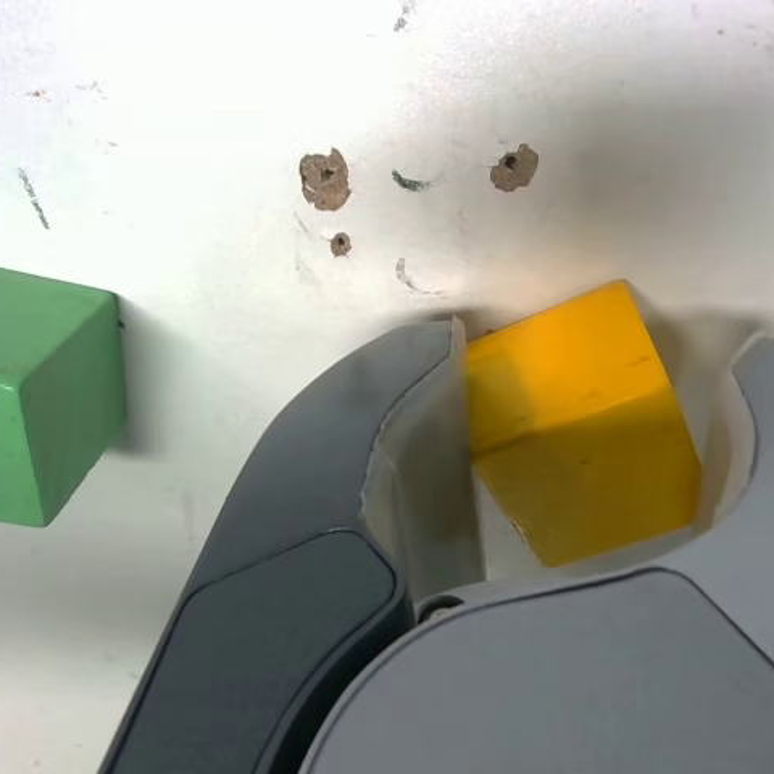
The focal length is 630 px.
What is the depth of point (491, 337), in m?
0.14
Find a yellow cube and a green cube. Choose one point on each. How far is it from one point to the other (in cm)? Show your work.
Yellow cube: at (587, 421), depth ~ 11.9 cm
Green cube: at (24, 394), depth ~ 12.1 cm
Gap in the image plane ~ 10.9 cm
Depth gap = 12.1 - 11.9 = 0.2 cm
Distance = sqrt(gap in the image plane**2 + depth gap**2) = sqrt(10.9**2 + 0.2**2) = 10.9 cm
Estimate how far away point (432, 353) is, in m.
0.11
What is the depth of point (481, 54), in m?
0.12
